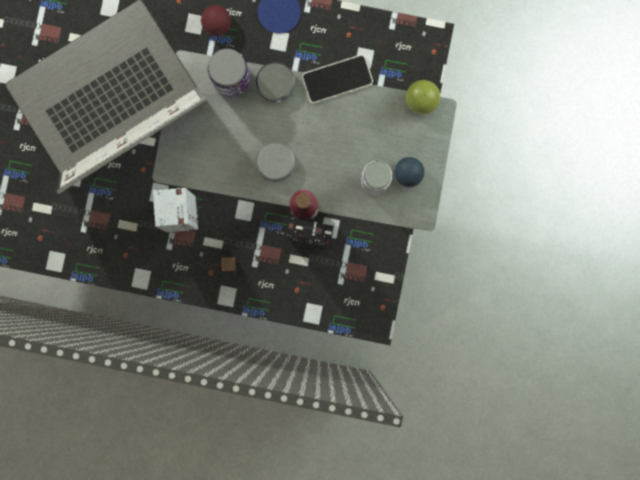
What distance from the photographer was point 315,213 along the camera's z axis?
8.817ft

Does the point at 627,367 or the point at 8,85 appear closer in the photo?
the point at 8,85

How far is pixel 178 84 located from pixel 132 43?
13.7 cm

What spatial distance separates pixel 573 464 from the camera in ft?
11.90

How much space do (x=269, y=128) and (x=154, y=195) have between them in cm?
34.7

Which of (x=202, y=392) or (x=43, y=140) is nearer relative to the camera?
(x=43, y=140)

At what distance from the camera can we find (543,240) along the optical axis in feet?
12.00

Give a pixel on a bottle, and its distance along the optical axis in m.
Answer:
(304, 205), 2.557 m

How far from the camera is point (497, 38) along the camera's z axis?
3688 millimetres

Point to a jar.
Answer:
(229, 72)

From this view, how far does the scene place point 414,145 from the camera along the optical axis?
2.79 metres

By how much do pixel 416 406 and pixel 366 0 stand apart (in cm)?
118.6

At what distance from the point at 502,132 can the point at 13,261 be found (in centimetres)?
153.9

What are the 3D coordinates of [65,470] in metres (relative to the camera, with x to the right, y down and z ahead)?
(-0.729, 0.660, 3.628)

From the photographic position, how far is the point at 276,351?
3644 millimetres

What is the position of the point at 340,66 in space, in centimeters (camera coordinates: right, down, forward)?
(4.5, -38.3, 279.6)

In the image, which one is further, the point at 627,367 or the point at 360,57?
the point at 627,367

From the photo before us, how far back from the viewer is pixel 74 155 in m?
2.78

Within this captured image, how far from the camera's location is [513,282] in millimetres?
3653
